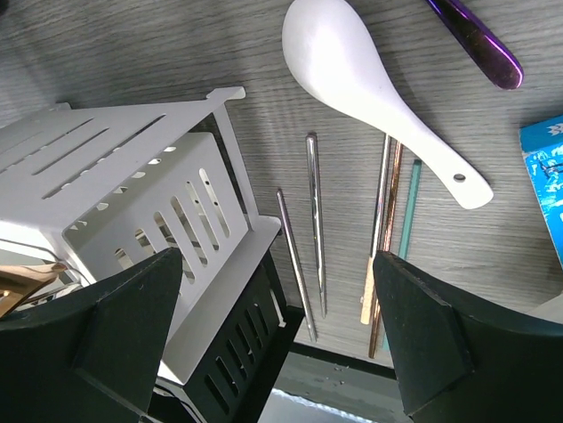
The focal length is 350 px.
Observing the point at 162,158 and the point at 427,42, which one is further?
the point at 162,158

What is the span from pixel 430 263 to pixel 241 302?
0.429ft

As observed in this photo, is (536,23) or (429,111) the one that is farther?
(429,111)

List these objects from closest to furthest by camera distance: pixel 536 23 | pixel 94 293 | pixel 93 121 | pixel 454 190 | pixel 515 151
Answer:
pixel 94 293 → pixel 536 23 → pixel 515 151 → pixel 454 190 → pixel 93 121

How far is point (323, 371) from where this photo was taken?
391mm

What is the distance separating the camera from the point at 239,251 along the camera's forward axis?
246 mm

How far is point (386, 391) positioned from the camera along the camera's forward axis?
359mm

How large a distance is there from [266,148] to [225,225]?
56mm

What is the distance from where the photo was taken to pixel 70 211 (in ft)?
0.41

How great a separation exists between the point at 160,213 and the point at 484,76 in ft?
0.53

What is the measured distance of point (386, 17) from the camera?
151mm

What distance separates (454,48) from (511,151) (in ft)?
0.19

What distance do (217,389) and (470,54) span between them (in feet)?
0.77

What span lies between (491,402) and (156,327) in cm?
9.8

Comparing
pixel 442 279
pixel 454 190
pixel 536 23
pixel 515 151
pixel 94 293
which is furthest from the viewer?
pixel 442 279

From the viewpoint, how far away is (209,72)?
8.11 inches

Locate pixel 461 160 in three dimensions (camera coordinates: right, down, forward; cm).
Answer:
(9.0, -2.6, 17.4)

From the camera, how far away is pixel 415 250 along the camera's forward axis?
22.8 cm

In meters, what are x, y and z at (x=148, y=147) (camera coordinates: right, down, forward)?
(-0.060, -0.029, 0.157)

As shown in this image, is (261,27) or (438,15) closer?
(438,15)

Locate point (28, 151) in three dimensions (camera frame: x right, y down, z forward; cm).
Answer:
(-14.3, -3.4, 19.4)

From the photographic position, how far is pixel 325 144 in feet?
0.67

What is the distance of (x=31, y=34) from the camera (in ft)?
0.81
